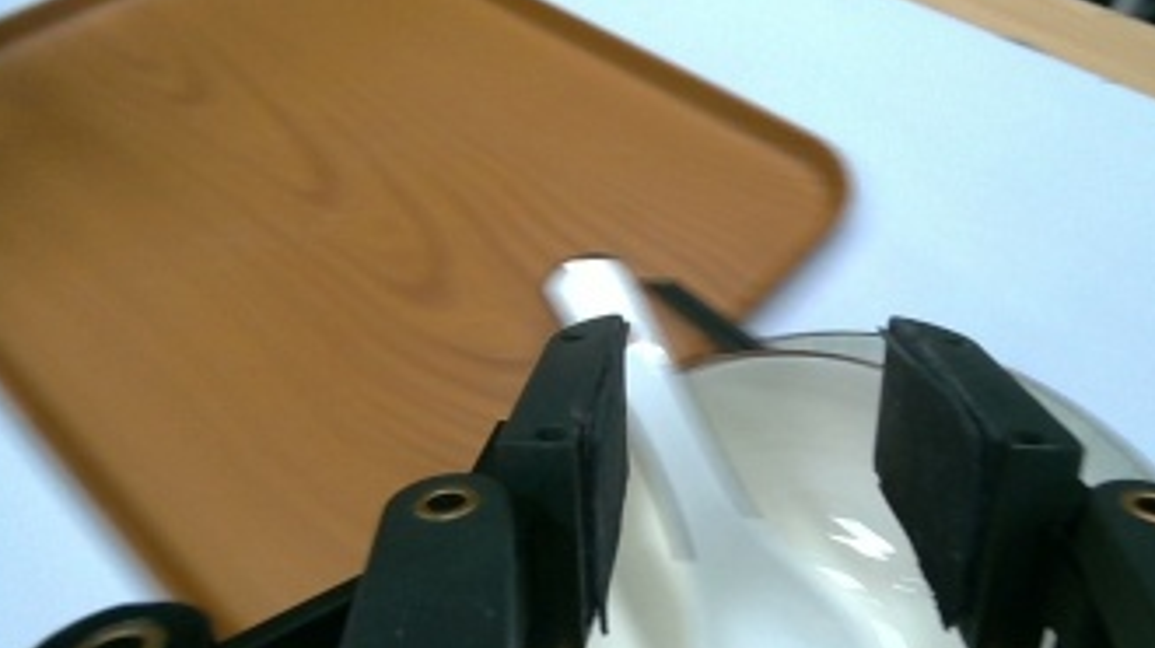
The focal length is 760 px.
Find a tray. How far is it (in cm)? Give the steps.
Location: (295, 141)
Opposite edges: (19, 398), (580, 22)
Size in pixels = √((580 − 19)² + (398 − 22)²) = 675 px
Actual size ≈ 26.6 cm
Distance = focal length × actual size / size in pixels = 760 × 26.6 / 675 = 29.9 cm
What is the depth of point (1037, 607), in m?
0.077
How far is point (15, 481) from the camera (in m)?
0.236
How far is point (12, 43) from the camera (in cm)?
36.3
